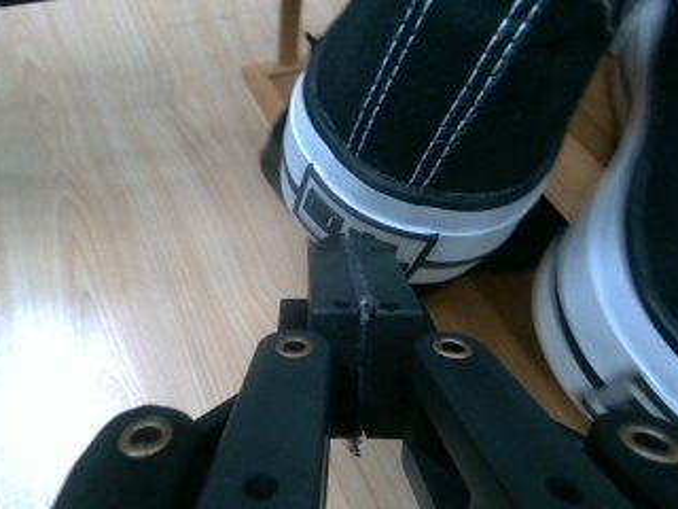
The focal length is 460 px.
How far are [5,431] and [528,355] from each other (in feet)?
1.118

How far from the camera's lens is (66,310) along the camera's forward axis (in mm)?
301

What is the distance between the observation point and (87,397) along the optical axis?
275 mm

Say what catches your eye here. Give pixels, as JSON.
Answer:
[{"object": "sneaker", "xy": [424, 136]}]

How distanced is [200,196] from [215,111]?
0.101 metres

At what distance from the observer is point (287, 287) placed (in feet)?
1.106

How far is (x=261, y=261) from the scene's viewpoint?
0.345 metres

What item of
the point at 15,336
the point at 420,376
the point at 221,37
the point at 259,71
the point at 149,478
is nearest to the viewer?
the point at 149,478

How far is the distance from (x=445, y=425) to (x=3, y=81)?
504mm

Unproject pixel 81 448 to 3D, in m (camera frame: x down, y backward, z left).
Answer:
(0.115, -0.259, 0.152)

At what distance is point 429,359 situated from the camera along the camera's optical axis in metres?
0.073

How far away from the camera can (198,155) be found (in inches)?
15.33

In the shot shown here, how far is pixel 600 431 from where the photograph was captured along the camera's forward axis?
61 millimetres

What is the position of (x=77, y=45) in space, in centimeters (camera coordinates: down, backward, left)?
(-21.1, -44.1, 26.4)

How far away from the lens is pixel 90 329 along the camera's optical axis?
0.297m

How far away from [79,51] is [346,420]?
19.52 inches

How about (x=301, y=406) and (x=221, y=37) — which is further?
(x=221, y=37)

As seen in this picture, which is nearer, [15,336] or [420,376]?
[420,376]
